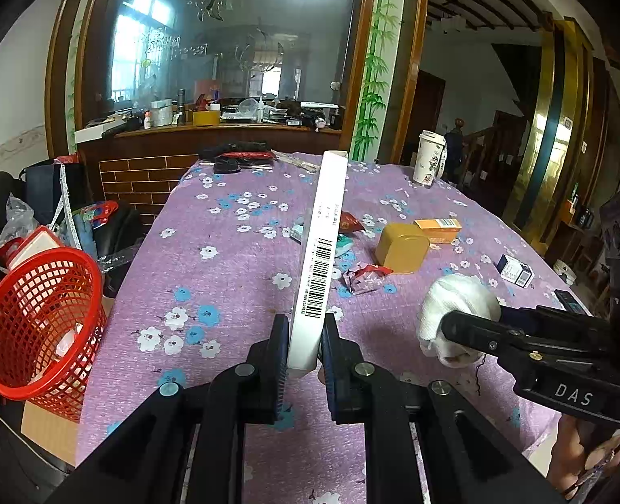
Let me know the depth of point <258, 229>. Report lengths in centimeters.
36.7

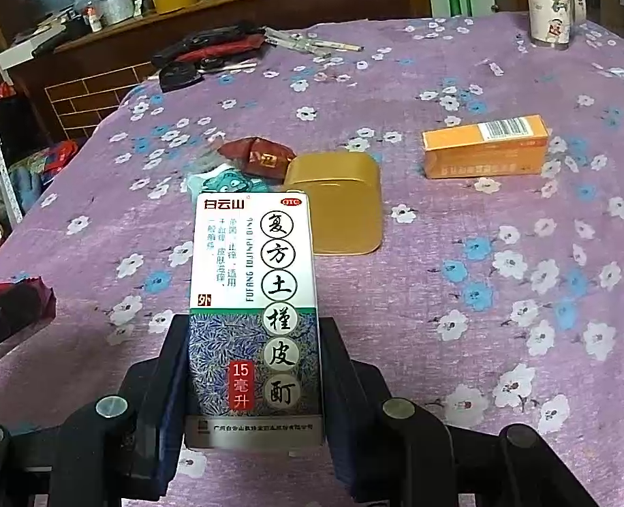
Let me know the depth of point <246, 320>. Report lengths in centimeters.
10.6

